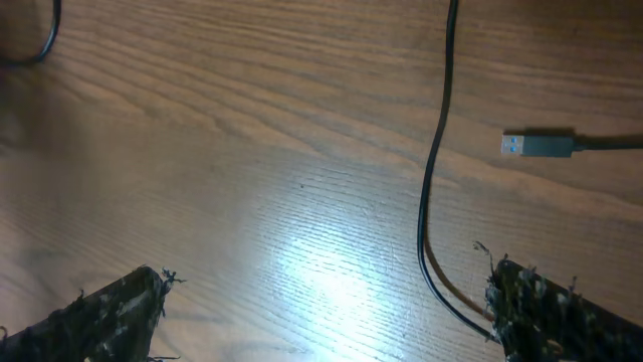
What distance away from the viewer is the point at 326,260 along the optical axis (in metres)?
0.28

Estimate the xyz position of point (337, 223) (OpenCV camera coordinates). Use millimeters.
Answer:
(15, 36, 269)

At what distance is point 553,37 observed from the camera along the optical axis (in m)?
0.20

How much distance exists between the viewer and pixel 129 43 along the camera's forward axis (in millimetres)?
307

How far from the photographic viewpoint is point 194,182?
0.31 meters

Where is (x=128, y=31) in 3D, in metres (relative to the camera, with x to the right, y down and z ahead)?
(-0.180, -0.139, 0.305)

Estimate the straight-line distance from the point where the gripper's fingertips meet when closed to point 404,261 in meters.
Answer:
0.18

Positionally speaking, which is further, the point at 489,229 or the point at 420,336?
the point at 420,336

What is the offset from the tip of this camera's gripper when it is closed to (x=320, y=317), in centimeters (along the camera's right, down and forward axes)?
(0.2, 8.7, 19.2)

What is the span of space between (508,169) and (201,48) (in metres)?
0.26

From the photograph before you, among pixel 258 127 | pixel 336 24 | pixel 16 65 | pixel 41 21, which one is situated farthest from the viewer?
pixel 16 65

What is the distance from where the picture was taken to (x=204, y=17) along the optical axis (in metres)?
0.28

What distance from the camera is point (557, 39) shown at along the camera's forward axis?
0.20 meters

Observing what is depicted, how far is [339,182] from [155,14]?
22.6 cm

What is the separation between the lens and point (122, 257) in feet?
1.16

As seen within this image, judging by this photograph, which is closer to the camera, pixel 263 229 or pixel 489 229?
pixel 489 229

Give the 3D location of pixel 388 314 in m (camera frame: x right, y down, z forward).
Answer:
(0.057, 0.110, 0.266)

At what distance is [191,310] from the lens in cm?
33.4

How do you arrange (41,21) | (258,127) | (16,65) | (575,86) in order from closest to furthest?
(575,86) < (258,127) < (41,21) < (16,65)

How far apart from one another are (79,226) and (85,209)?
0.082ft

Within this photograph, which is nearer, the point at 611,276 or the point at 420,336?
the point at 611,276

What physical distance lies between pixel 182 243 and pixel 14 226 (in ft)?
0.85

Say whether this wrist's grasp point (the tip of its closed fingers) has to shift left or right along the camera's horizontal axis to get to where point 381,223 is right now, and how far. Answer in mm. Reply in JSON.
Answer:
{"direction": "right", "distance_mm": 50}

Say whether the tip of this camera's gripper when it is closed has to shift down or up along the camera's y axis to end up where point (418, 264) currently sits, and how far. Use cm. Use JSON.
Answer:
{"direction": "down", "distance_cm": 3.2}

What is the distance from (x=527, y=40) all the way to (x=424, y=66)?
0.06m

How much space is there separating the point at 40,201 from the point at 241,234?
27.3 cm

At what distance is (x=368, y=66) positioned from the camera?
24.2cm
